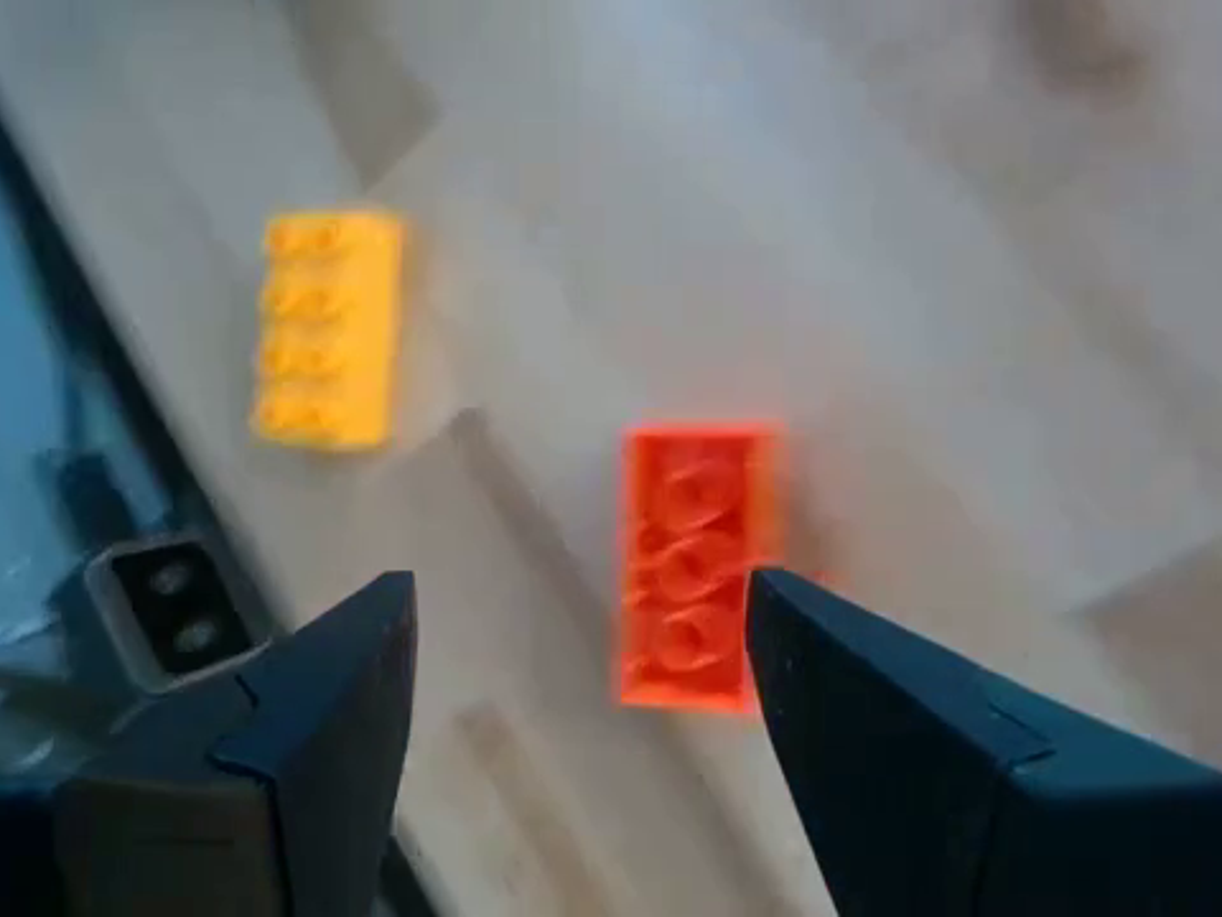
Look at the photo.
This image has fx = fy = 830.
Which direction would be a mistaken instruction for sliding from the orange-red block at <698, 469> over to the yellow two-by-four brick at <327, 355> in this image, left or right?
Right.
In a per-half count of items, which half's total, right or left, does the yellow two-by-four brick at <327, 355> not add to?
Right.
